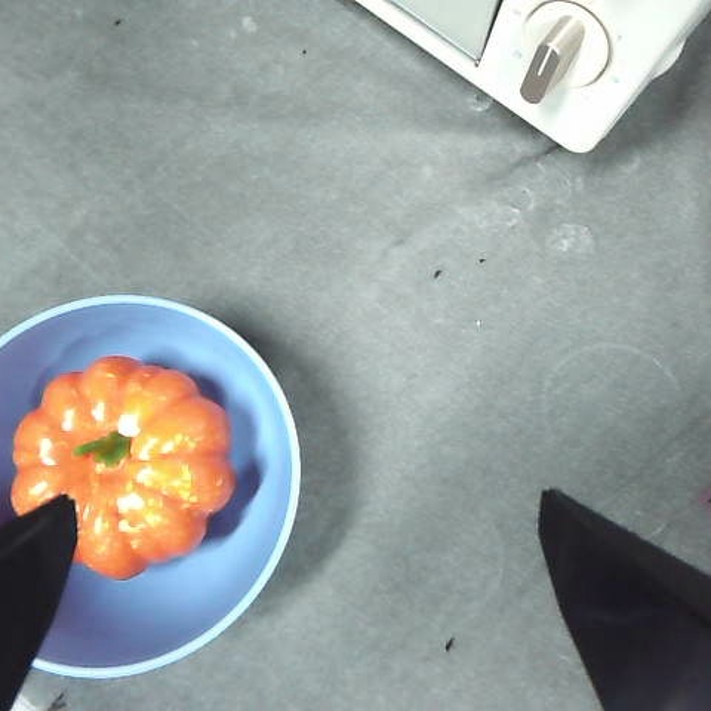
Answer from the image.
**Question:** Which side edge of the image, right or left, would the orange pumpkin reach if pushed sideways along the longest route out?
**Answer:** Right

**Question:** From the camera's view, if a tape measure were pulled out from the orange pumpkin to reach the gripper, which way would it extend, left or right?
**Answer:** Right

**Question:** Should a planner that only sees the right half of the picture be able to grasp the blue bowl at pixel (116, 628)?
**Answer:** No

